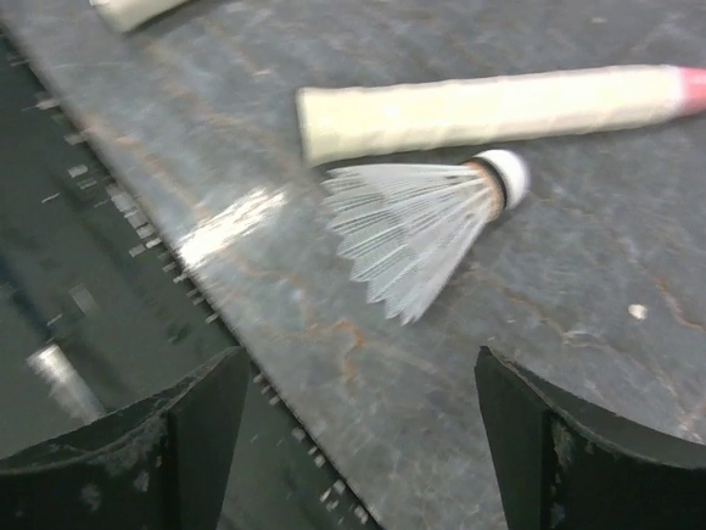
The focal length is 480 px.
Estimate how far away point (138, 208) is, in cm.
20.2
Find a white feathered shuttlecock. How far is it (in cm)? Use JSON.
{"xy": [419, 226], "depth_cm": 20.9}
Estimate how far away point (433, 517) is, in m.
0.20
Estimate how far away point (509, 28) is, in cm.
21.6
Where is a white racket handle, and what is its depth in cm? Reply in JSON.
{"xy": [492, 107], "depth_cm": 19.2}
